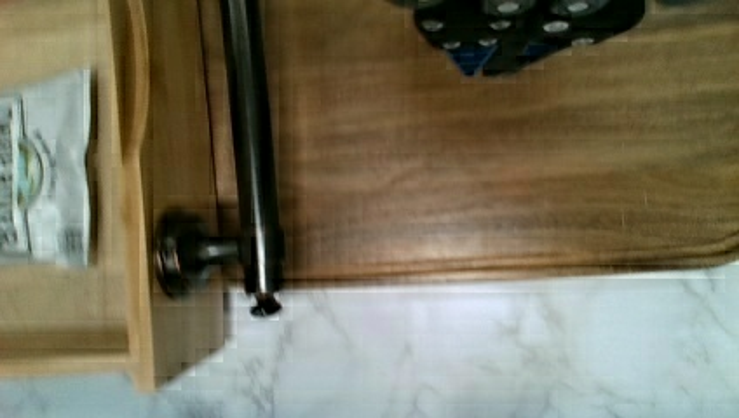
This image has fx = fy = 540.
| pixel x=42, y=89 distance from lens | 13in |
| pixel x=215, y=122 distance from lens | 14in |
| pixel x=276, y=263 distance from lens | 11in |
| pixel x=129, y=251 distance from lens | 10in |
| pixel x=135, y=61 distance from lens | 11in |
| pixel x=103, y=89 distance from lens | 14in |
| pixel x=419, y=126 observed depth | 14in |
